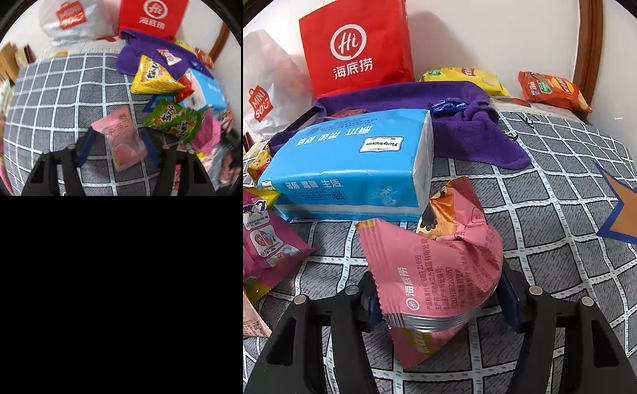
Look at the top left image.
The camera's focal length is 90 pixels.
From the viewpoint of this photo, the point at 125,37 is 24.7 cm away.
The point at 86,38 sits 24.1 cm from the camera.
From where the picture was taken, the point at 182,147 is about 10.7 cm away.
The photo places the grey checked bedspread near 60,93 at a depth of 13.8 cm.
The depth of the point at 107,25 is 22.6 cm.
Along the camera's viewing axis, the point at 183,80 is 13.4 cm out.
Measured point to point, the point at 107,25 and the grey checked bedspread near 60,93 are 27.1 cm apart.
